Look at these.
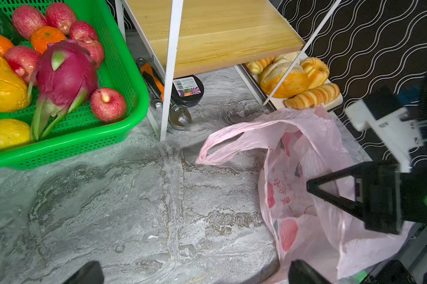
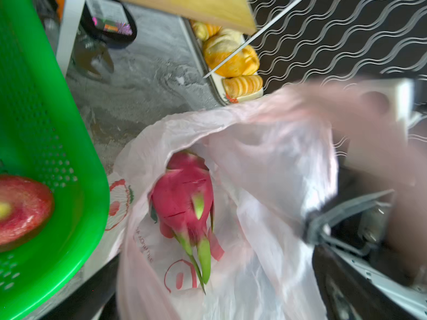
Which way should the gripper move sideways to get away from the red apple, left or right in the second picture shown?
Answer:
right
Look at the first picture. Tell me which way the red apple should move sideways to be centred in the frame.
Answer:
right
